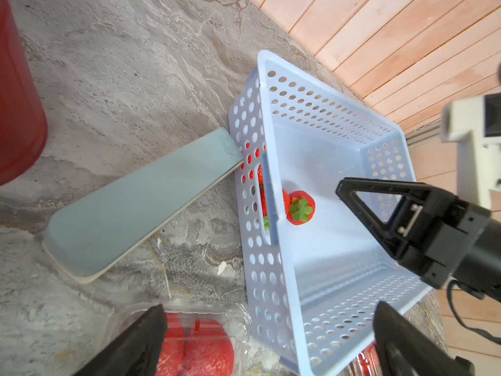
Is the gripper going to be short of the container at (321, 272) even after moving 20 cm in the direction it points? No
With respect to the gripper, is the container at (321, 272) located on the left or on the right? Right
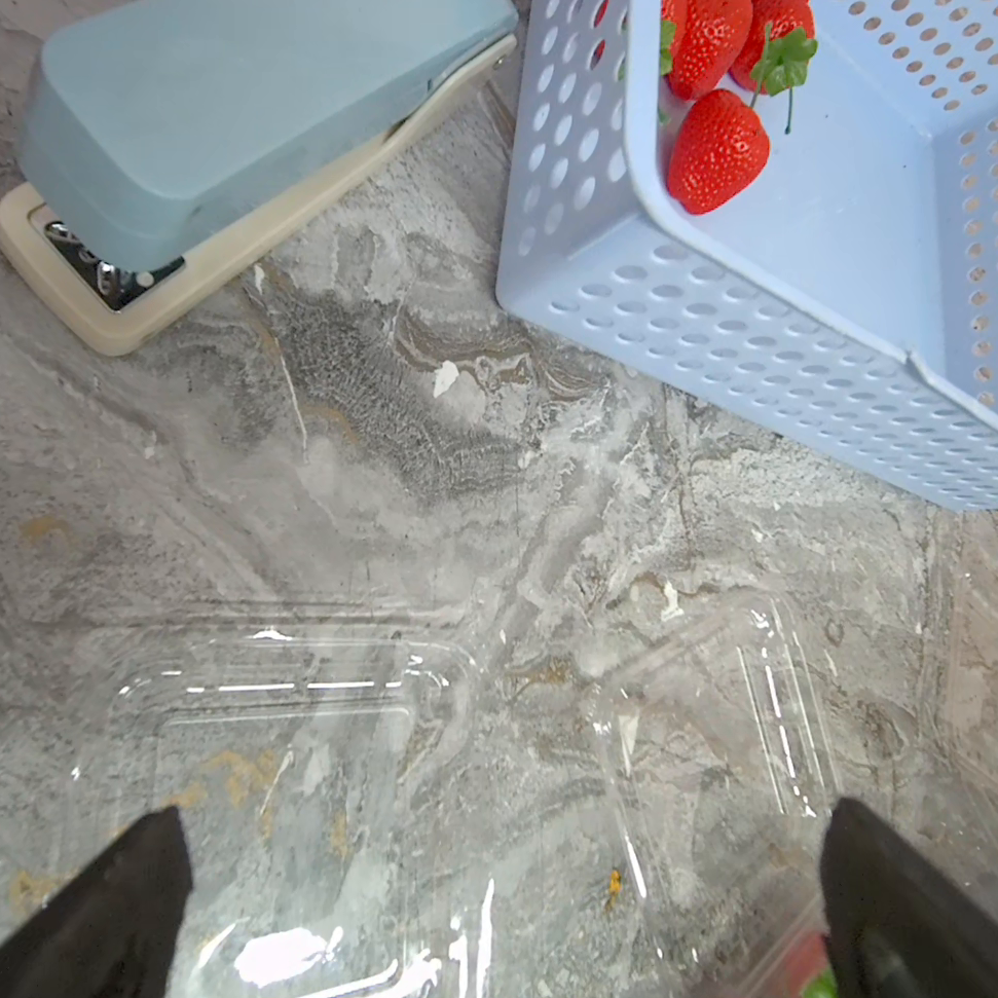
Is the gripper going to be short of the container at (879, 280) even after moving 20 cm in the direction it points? Yes
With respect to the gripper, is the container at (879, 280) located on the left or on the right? Right
